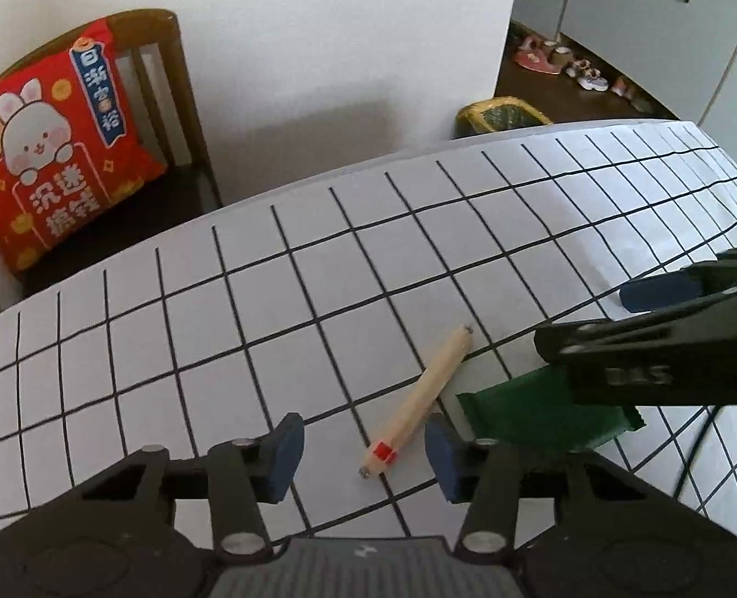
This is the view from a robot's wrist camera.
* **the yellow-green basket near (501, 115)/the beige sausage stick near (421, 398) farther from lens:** the yellow-green basket
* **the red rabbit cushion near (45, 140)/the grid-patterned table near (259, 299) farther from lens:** the red rabbit cushion
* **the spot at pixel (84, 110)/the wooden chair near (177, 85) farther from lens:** the wooden chair near (177, 85)
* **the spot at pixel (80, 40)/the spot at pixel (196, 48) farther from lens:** the spot at pixel (196, 48)
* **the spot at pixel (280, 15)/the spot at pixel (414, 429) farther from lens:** the spot at pixel (280, 15)
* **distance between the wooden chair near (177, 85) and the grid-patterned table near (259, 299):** 62.1 cm
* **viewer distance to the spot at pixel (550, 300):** 21.6 cm
